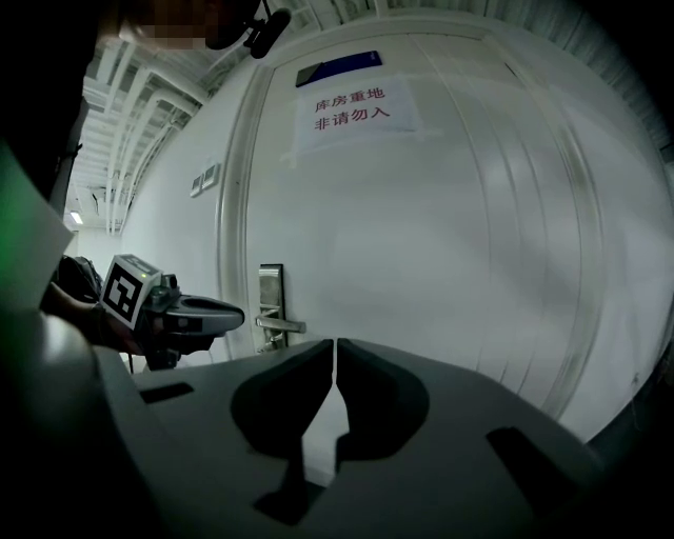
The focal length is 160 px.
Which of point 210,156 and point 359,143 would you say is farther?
point 210,156

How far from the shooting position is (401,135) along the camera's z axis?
0.268 metres

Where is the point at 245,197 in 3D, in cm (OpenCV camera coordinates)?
(-26.5, -19.1, 40.1)

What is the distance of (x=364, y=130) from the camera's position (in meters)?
0.293

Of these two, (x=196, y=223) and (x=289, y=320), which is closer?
(x=289, y=320)

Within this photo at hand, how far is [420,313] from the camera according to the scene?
0.271m

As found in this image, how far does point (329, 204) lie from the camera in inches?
12.77

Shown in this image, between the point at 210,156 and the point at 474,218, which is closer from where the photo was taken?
the point at 474,218

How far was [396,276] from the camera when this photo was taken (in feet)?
0.934

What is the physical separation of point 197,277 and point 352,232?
59.7 cm

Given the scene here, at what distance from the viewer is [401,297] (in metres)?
0.282

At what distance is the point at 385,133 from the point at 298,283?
386 mm

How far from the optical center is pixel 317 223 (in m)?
0.334

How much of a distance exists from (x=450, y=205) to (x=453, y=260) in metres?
0.101

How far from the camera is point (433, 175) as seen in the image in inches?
10.03

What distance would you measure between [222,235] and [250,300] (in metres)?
0.208

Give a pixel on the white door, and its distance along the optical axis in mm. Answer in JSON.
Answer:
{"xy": [442, 243], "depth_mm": 256}

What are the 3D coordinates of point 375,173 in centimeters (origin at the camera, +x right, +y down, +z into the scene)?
(7.5, -18.2, 29.1)
